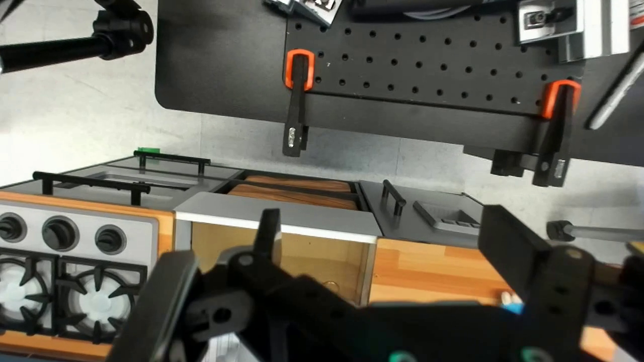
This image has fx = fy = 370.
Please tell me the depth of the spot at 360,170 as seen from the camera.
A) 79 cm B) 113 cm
B) 113 cm
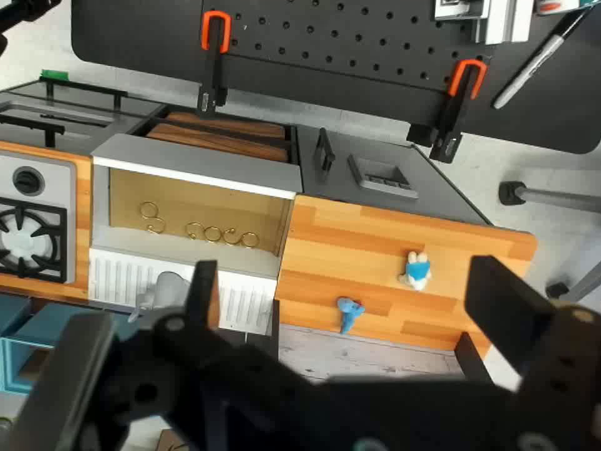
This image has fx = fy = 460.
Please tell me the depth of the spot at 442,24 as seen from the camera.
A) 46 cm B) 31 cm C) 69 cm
A) 46 cm
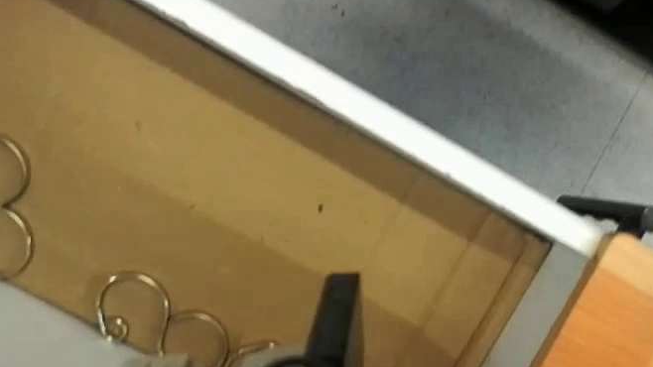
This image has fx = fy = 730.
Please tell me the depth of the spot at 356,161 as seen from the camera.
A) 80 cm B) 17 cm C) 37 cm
C) 37 cm
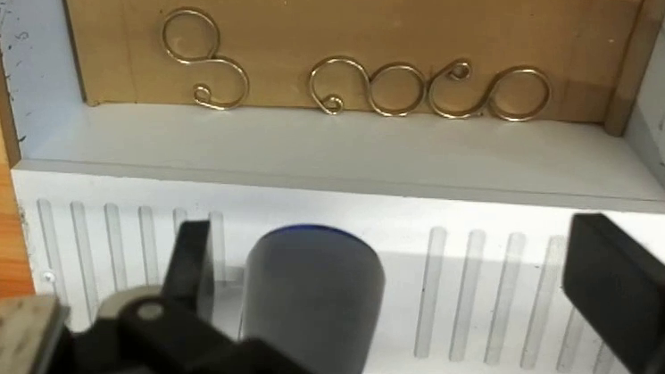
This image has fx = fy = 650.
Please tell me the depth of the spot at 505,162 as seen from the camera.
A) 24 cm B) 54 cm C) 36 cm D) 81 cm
C) 36 cm
